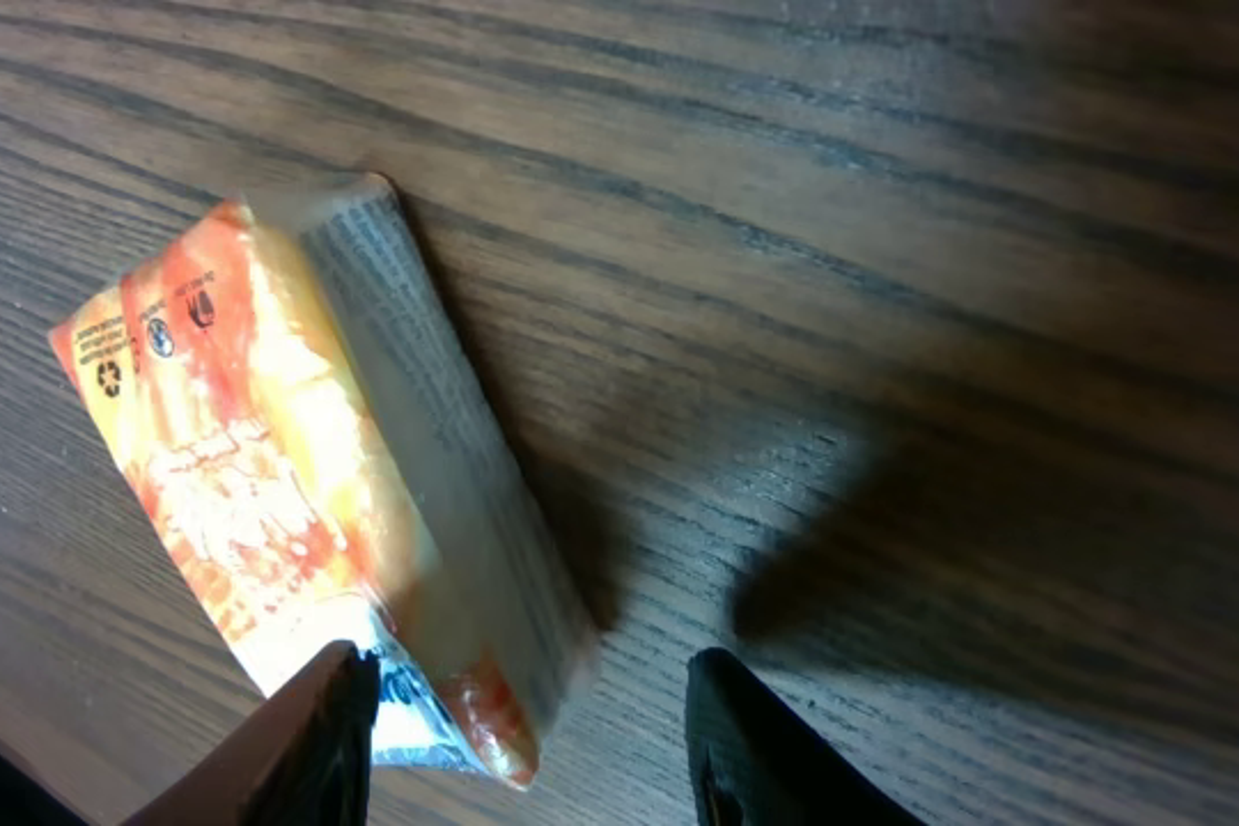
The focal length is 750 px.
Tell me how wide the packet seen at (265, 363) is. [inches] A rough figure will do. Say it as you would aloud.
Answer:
two inches
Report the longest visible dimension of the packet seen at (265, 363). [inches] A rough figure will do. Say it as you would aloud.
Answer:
three inches
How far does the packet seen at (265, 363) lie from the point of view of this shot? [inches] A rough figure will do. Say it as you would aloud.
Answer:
three inches
